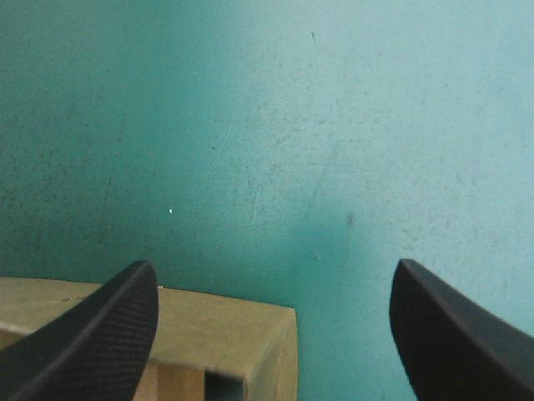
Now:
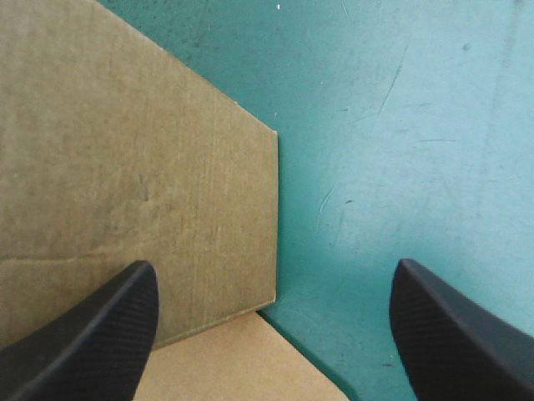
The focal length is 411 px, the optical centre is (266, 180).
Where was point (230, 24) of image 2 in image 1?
[129, 226]
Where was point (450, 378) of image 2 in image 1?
on the gripper
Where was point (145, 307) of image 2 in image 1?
on the gripper
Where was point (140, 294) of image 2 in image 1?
on the gripper
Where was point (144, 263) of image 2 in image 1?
on the gripper
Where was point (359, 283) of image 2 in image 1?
out of view
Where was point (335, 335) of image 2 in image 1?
out of view
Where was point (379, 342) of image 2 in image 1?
out of view
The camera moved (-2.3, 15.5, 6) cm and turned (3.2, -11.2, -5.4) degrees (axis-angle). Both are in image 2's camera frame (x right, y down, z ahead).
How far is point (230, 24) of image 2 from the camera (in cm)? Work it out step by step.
Match in image 1: (129, 226)
Lens distortion: small
Without the rotation = (129, 226) rotated by (-3.2, 11.2, 5.4) degrees = (209, 238)
Parallax in y = 238 - 24 = 214 px
Pixels from centre = 238 - 180 = 58 px
Depth = (focal length * move down - pixels from centre * move ahead) / parallax = (411 * 15.5 - 58 * 6) / 214 = (6370.5 - 348) / 214 = 6022.5 / 214 = 28.1 cm
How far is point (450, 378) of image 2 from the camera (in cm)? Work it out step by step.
Match in image 1: it moves with the camera, so can't triangulate
Depth by eye: about 8.7 cm
